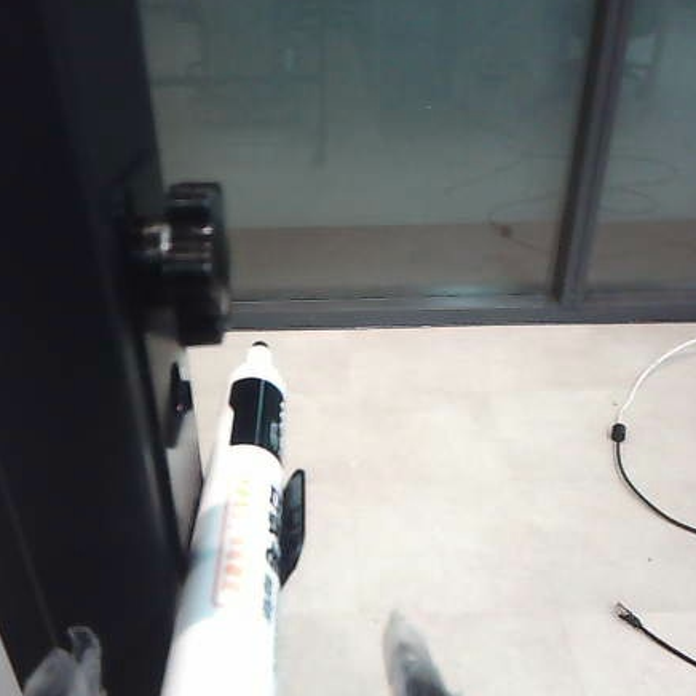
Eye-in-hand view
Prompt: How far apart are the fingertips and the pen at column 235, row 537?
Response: Around 23 millimetres.

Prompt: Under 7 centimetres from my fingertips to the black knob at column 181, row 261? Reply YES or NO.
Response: YES.

